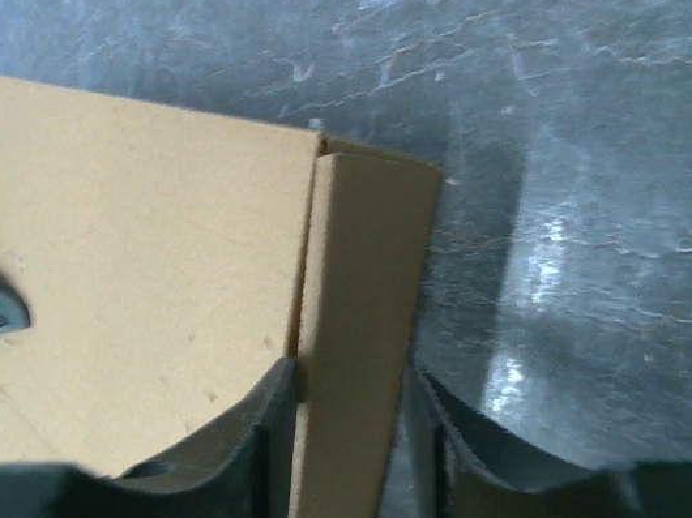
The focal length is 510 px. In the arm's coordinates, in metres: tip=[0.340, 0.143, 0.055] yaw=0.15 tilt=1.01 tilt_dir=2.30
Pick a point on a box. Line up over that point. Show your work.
Box: at (183, 248)
Going straight down, the gripper lands at: (440, 347)
Error right in the image ≈ -0.071 m
Error up in the image ≈ 0.036 m
Image right, in the arm's axes = (cos(yaw), sin(yaw)) = (cos(0.15), sin(0.15)) = (0.989, 0.149)
Image up, in the arm's axes = (-sin(yaw), cos(yaw)) = (-0.149, 0.989)
Move = error right × image right + error up × image up = -0.071 × (0.989, 0.149) + 0.036 × (-0.149, 0.989) = (-0.076, 0.025) m
Goal = tip + move = (0.340, 0.143) + (-0.076, 0.025) = (0.264, 0.168) m
Length of the move = √((-0.076)² + 0.025²) = 0.080 m
Lined up to begin with (within 0.02 m)? 0.080 ≥ 0.02, so no
